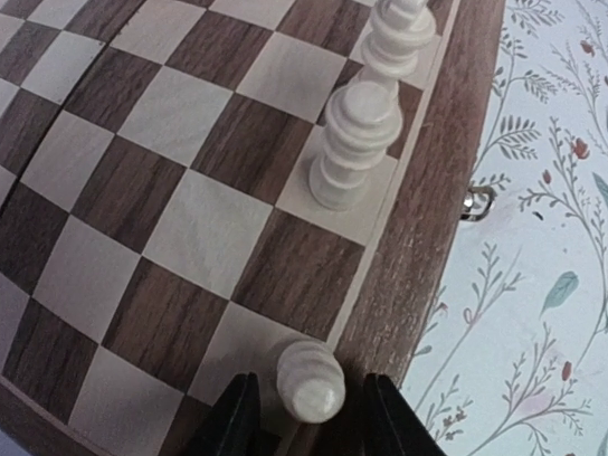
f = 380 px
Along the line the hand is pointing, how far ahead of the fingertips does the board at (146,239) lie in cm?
2.8 cm.

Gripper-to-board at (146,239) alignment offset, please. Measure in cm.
Left 4.9 cm; up 3.0 cm.

